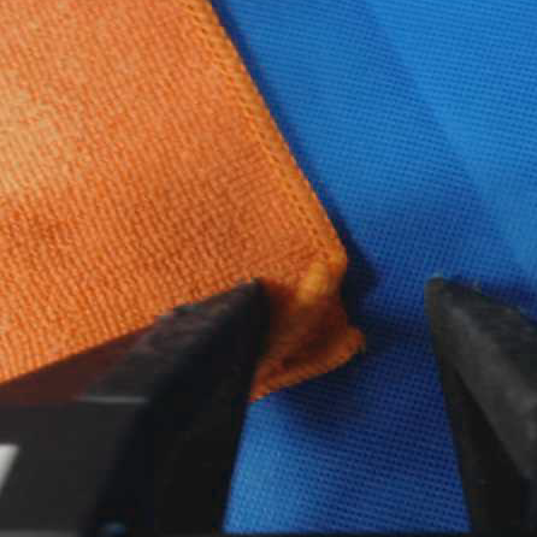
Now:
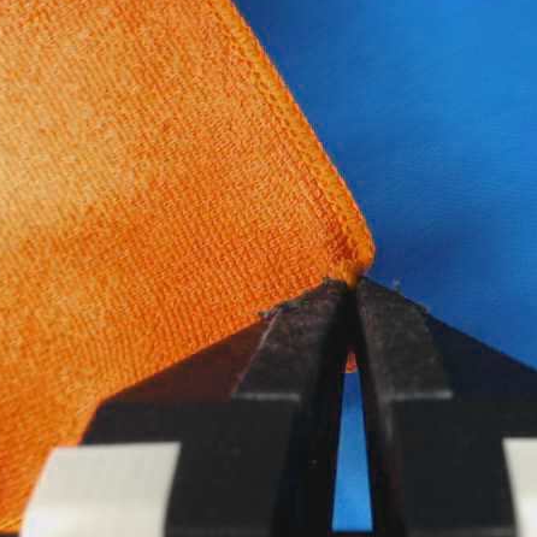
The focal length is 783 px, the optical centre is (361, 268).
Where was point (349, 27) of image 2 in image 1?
out of view
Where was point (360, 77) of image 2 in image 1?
out of view
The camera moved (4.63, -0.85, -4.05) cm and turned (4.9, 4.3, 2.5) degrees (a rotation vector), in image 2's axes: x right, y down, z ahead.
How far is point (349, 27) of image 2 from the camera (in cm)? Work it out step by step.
In image 1: out of view, so can't triangulate
Depth by eye ≈ 24.8 cm
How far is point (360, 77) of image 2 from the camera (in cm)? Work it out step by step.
In image 1: out of view, so can't triangulate
Depth by eye ≈ 24.5 cm
